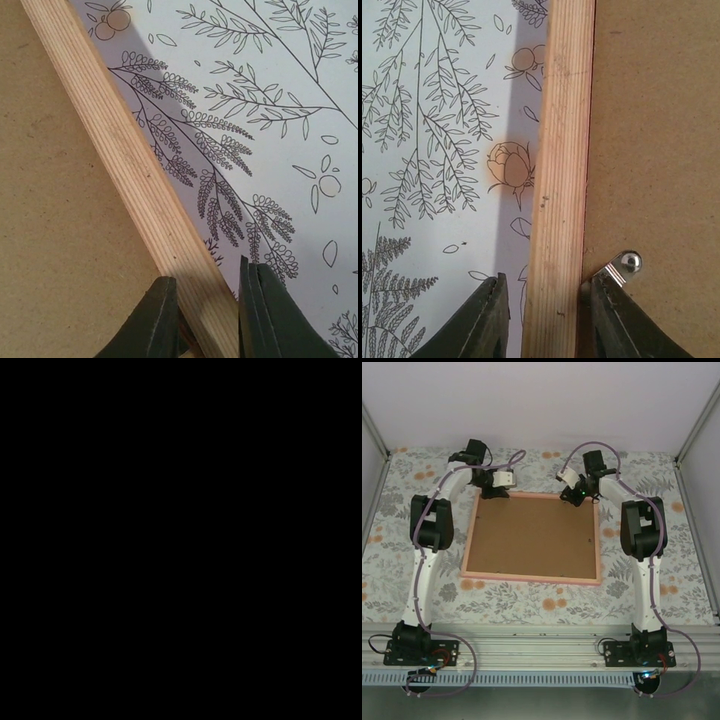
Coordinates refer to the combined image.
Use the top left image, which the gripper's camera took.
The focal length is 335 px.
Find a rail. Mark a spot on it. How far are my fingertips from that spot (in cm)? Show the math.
Where the fingertips would meet: at (206, 293), depth ≈ 9.5 cm
Rail: at (125, 156), depth ≈ 10.3 cm
Ahead = object depth - fingertip depth = 10.3 - 9.5 = 0.8 cm
Right of the fingertips ≈ -2.5 cm
Down from the fingertips ≈ -4.0 cm
Straight-line distance = √(ahead² + right² + down²) = √(0.8² + (-2.5)² + (-4.0)²) = 4.8 cm
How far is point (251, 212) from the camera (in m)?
0.120
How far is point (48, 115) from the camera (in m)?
0.117
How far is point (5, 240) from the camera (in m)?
0.109
